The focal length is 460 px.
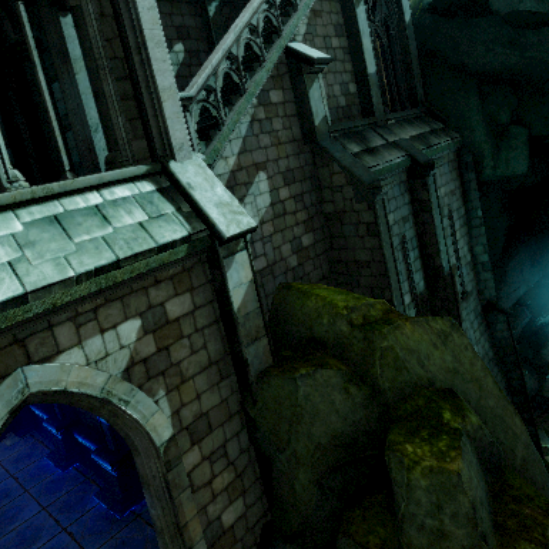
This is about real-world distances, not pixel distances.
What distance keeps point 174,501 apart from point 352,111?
11011mm

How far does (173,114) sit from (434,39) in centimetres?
1166

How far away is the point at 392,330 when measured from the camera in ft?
25.0

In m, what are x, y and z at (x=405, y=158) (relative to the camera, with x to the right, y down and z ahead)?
(3.66, -3.34, 13.13)

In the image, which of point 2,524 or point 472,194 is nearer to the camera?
point 2,524

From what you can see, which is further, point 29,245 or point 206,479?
point 206,479

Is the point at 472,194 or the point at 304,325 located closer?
the point at 304,325

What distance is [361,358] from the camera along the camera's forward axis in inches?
301

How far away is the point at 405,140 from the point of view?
13.8 metres

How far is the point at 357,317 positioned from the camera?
26.0 feet

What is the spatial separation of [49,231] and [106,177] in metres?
1.32

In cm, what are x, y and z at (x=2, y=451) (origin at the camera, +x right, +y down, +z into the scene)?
(-871, 557, 1432)

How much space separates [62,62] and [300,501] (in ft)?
29.9

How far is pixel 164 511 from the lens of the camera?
23.0ft

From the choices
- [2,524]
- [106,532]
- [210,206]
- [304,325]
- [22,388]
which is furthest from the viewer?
[2,524]

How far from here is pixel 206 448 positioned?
754cm

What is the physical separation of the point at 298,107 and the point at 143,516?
10.3 metres

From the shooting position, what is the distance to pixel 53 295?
17.7 ft

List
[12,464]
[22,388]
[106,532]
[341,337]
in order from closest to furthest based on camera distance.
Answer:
[22,388]
[341,337]
[106,532]
[12,464]

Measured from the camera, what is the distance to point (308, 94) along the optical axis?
36.3ft

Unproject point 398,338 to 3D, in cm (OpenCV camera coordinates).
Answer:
(190, 95, 756)

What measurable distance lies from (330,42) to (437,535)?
38.2 feet

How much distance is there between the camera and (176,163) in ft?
24.2
